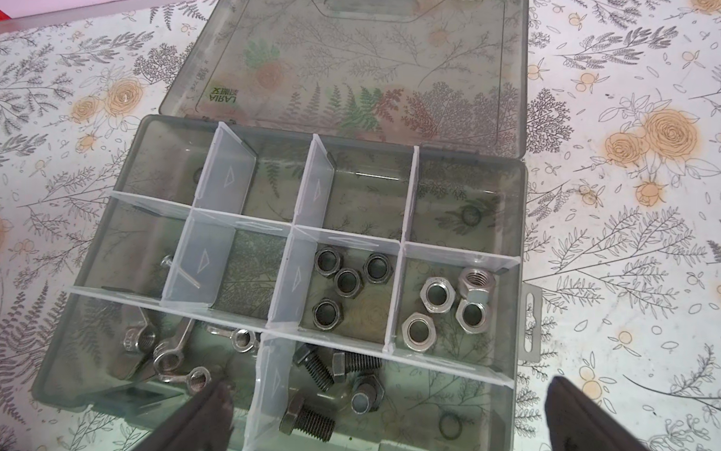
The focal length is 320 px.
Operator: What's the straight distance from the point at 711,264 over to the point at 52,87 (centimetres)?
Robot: 62.6
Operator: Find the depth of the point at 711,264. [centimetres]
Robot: 21.6
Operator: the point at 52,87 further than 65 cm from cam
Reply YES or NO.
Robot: NO
